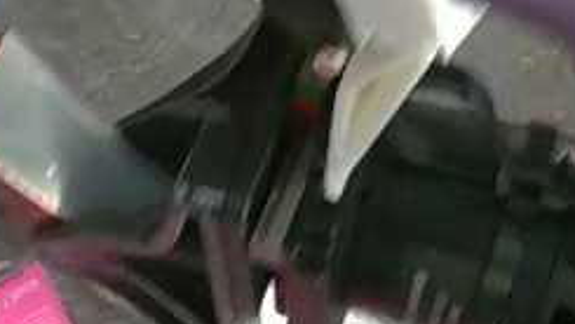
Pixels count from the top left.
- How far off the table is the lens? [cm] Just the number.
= 30.8
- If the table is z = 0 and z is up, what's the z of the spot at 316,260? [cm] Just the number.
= 15.9
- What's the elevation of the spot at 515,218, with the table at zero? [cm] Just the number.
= 18.4
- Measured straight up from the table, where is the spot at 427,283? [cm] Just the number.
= 16.5
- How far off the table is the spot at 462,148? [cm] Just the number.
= 17.5
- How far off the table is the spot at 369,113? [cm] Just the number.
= 18.1
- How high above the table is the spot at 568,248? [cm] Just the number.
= 19.2
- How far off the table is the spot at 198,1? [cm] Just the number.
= 0.0
